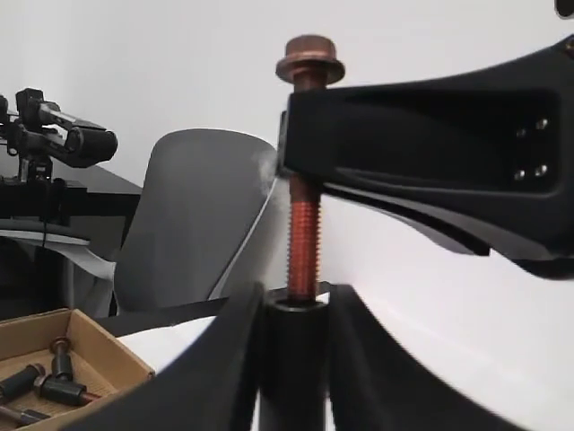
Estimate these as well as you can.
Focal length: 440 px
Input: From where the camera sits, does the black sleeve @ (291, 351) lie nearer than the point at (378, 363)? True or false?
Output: false
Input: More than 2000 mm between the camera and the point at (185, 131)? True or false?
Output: false
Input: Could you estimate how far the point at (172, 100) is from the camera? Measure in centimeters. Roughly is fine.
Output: That's 126 cm.
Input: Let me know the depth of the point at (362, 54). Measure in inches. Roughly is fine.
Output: About 33 in from the camera.
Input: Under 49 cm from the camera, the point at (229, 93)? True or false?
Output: false
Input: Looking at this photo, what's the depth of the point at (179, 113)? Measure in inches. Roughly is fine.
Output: Somewhere near 49 in.
